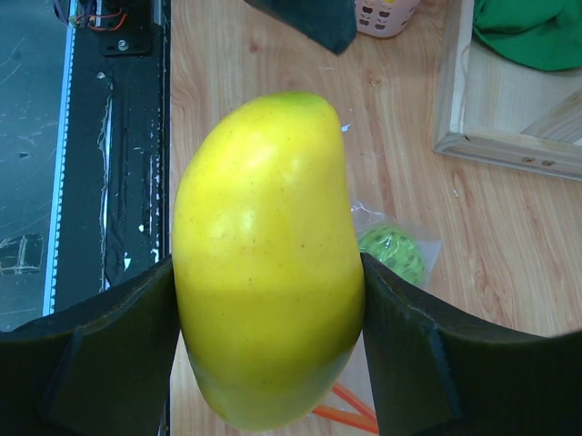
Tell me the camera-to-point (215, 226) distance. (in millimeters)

99

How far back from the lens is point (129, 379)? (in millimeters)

91

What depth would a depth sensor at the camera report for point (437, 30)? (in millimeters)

500

